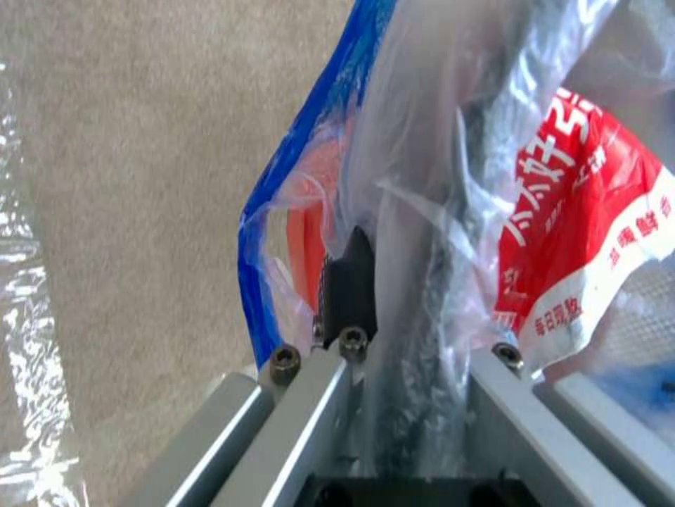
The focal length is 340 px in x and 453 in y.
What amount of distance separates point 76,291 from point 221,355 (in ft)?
0.574

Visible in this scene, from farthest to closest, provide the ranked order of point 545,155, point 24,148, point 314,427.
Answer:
point 24,148
point 545,155
point 314,427

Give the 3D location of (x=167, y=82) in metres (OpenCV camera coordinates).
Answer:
(-0.213, -0.161, 0.429)

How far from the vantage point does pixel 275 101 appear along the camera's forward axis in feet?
1.586

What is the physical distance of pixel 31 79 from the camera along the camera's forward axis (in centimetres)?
37.7

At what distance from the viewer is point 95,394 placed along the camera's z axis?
39.9 centimetres

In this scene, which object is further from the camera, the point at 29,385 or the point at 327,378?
the point at 29,385

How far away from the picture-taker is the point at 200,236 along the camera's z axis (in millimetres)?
443

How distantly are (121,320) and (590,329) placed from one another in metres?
0.453

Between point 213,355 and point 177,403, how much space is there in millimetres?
61

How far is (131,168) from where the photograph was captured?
0.413m

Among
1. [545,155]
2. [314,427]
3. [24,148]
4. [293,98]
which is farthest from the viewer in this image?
[293,98]

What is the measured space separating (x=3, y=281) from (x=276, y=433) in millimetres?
456

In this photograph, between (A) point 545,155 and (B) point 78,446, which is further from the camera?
(B) point 78,446

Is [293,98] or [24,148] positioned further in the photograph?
[293,98]

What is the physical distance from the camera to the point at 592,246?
0.436 ft

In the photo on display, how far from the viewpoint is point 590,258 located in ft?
0.438

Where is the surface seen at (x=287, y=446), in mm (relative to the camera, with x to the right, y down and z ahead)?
(-10, 29, 69)

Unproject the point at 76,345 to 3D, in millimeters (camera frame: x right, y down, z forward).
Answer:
(-300, 80, 391)

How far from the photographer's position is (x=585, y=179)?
5.21 inches

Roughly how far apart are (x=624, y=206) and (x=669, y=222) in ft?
0.060

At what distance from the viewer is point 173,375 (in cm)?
43.1

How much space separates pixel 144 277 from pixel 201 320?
0.078m
